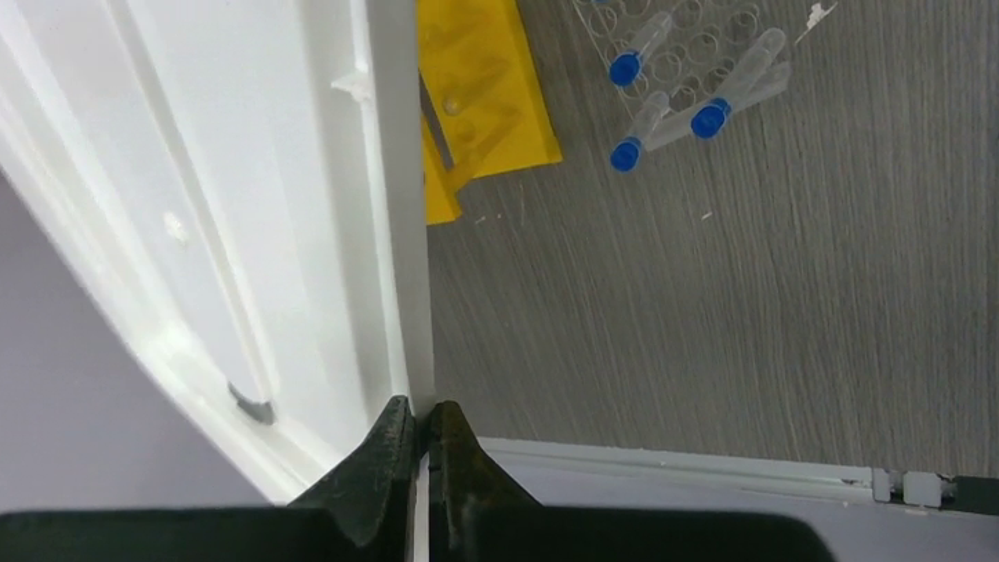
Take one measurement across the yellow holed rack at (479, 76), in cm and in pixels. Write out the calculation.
Actual span: about 7.4 cm
Opposite edges: (435, 111), (543, 104)
Apparent span = sqrt((543 - 435)^2 + (111 - 104)^2) = 108 px
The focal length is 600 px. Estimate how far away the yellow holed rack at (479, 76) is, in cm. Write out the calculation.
Distance from the camera = focal length * actual span / apparent span = 600 * 7.4 / 108 = 41.1 cm
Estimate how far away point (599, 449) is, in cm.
56.9
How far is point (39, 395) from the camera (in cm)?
58.0
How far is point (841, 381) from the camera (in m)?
0.407
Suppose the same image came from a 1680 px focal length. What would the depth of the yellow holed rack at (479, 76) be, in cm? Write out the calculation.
Distance from the camera = focal length * actual span / apparent span = 1680 * 7.4 / 108 = 115.1 cm
